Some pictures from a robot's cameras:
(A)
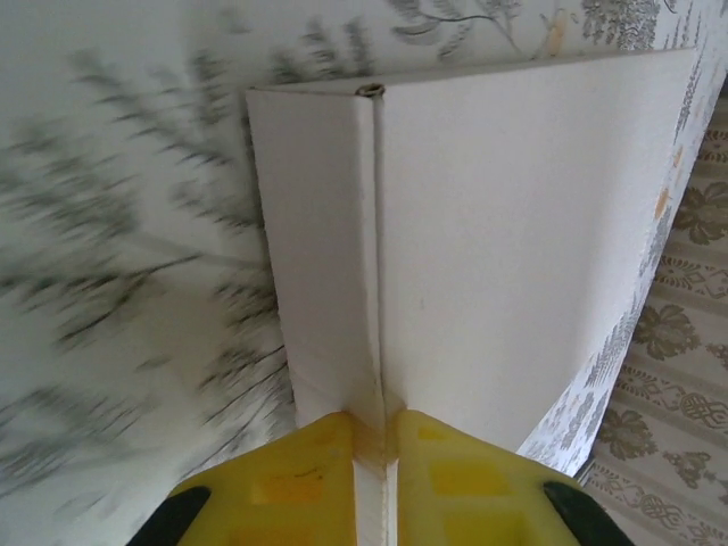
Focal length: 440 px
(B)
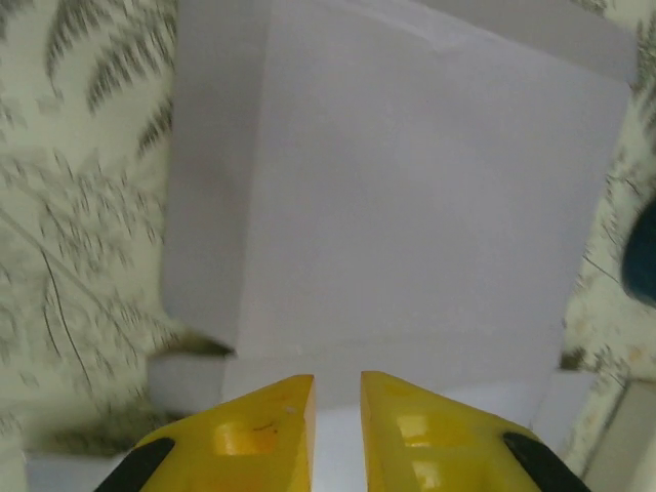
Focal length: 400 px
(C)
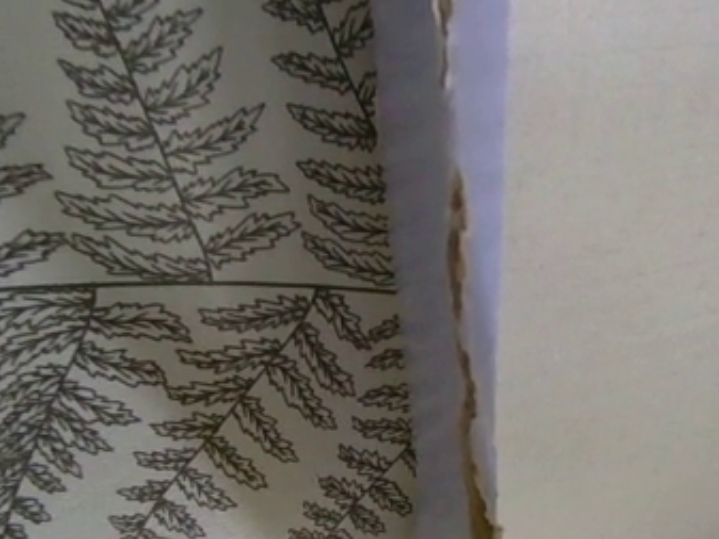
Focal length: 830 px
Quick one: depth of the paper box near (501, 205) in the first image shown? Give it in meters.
0.102
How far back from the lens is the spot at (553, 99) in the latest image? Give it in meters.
0.099
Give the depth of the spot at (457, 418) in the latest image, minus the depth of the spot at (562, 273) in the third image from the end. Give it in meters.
-0.059
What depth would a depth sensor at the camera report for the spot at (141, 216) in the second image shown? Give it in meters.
0.133
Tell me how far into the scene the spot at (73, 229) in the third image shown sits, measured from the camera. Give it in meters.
0.085
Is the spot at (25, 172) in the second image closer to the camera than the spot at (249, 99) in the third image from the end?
no
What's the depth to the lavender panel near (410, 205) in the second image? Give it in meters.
0.178
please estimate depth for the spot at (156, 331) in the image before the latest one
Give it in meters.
0.145
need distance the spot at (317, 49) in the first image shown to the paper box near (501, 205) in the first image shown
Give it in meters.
0.052
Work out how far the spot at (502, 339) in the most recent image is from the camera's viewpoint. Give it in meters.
0.105
